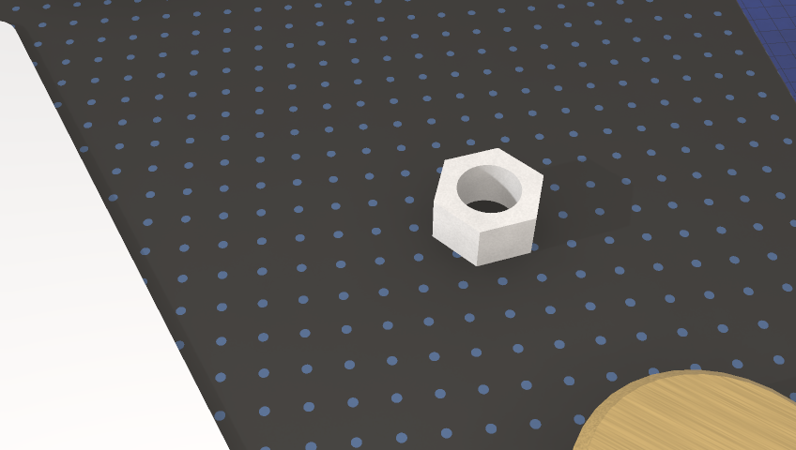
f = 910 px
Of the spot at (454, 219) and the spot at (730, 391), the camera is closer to the spot at (730, 391).
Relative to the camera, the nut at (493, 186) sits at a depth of 0.36 meters.
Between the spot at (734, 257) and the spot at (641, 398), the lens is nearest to the spot at (641, 398).
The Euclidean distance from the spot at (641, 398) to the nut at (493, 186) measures 0.12 meters.
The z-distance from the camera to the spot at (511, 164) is 0.35 meters.
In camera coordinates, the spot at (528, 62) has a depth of 0.42 meters.
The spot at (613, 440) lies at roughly 0.26 meters from the camera.
